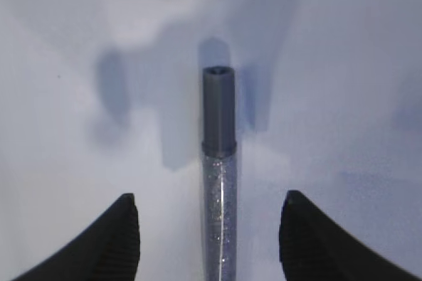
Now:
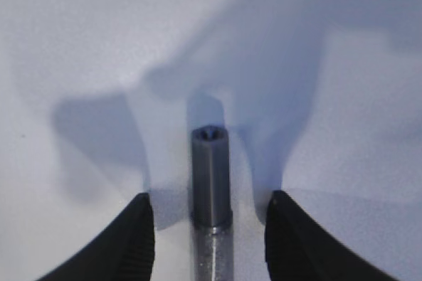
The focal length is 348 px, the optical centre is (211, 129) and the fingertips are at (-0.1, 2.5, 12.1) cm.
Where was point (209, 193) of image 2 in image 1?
[217, 120]
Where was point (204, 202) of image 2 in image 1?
[212, 129]
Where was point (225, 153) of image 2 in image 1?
[232, 86]
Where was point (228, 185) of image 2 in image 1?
[234, 116]
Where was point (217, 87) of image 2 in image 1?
[224, 33]
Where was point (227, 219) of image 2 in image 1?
[232, 147]
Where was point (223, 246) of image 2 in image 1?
[228, 170]
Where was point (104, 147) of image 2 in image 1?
[128, 88]
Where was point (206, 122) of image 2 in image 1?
[214, 63]
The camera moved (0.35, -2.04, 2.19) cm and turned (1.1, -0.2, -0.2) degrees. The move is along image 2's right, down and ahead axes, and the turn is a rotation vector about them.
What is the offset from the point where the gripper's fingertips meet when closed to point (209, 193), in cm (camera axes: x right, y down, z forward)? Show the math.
Same point in image 1: (217, 120)
Lens distortion: small
Without the rotation = (217, 120) rotated by (-1.1, 0.2, 0.2) degrees = (218, 127)
Parallax in y = 127 - 193 = -66 px
Pixels from centre = 127 - 129 = -2 px
Depth = (focal length * move down - pixels from centre * move ahead) / parallax = (348 * (-2.04) - (-2) * 2.19) / (-66) = (-709.92 - (-4.38)) / (-66) = -705.54 / (-66) = 10.7 cm
Right of the camera = (x - centre x) * depth / focal length = (209 - 211) * 10.7 / 348 = -0.1 cm
Down from the camera = (y - centre y) * depth / focal length = (193 - 129) * 10.7 / 348 = 2.0 cm
From the fingertips = (right, down, depth) - fingertips = (-0.1, 2.0, 10.7) - (-0.1, 2.5, 12.1) = (0.0, -0.5, -1.4) cm
Is that point where the fingertips would close? maybe
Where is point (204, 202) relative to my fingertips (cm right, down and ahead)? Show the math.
Same point in image 1: (212, 129)
Lens distortion: small
Without the rotation = (212, 129) rotated by (-1.1, 0.2, 0.2) degrees = (213, 136)
Parallax in y = 136 - 202 = -66 px
Pixels from centre = 136 - 129 = 7 px
Depth = (focal length * move down - pixels from centre * move ahead) / parallax = (348 * (-2.04) - 7 * 2.19) / (-66) = (-709.92 - 15.33) / (-66) = -725.25 / (-66) = 11.0 cm
Right of the camera = (x - centre x) * depth / focal length = (204 - 211) * 11.0 / 348 = -0.2 cm
Down from the camera = (y - centre y) * depth / focal length = (202 - 129) * 11.0 / 348 = 2.3 cm
From the fingertips = (right, down, depth) - fingertips = (-0.2, 2.3, 11.0) - (-0.1, 2.5, 12.1) = (-0.1, -0.2, -1.1) cm
Is that point where the fingertips would close? yes
